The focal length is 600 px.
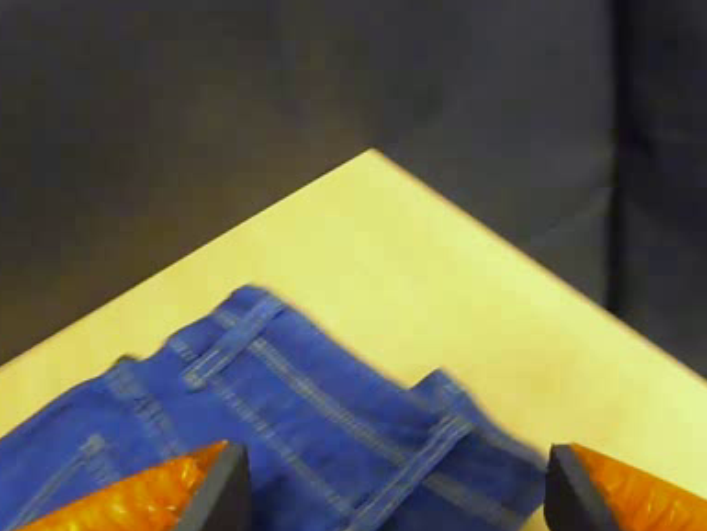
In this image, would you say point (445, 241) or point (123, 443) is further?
point (445, 241)

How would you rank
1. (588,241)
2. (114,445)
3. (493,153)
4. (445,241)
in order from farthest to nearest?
(588,241) > (493,153) > (445,241) > (114,445)

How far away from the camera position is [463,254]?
30.9 centimetres

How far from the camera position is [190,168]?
1.001 feet

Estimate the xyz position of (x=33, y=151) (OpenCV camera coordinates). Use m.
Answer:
(-0.153, -0.058, 0.246)

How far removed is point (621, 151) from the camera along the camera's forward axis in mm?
511

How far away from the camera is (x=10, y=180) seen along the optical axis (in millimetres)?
248

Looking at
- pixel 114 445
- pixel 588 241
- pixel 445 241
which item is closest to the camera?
pixel 114 445

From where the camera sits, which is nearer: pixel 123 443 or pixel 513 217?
pixel 123 443

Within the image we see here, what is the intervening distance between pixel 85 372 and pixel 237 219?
0.14 metres

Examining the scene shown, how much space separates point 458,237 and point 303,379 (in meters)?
0.13

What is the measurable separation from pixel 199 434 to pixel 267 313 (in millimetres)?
71

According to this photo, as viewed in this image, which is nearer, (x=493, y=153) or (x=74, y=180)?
(x=74, y=180)

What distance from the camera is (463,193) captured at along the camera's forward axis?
44.1cm

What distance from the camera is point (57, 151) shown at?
0.833 ft

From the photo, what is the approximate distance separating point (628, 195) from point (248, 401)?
1.506 feet

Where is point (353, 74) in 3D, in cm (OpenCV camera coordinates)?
(-0.1, -12.3, 31.9)

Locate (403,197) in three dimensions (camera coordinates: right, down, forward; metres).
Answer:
(0.029, -0.045, 0.345)

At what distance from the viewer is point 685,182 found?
0.49 m

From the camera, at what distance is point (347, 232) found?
13.13 inches

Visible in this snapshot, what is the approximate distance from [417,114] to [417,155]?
1.40 inches

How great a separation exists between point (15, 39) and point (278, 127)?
15.6cm

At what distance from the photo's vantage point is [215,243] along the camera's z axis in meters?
0.35
